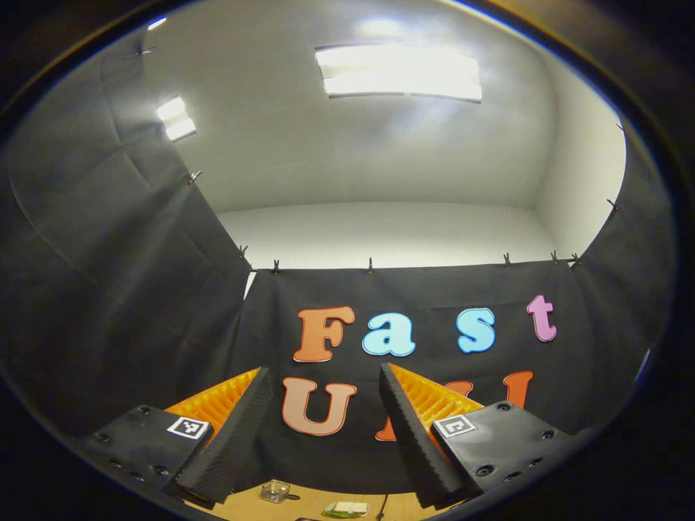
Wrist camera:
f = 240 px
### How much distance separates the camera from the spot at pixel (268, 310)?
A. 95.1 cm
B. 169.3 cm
A

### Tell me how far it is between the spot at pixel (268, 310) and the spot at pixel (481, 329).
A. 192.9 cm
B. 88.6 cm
B

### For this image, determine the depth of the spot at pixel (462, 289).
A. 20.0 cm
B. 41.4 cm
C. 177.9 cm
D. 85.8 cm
D

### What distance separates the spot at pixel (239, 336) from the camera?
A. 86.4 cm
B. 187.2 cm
A

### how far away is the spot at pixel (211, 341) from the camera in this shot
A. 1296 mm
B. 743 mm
B

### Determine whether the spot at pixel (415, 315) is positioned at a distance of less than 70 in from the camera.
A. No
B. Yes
B

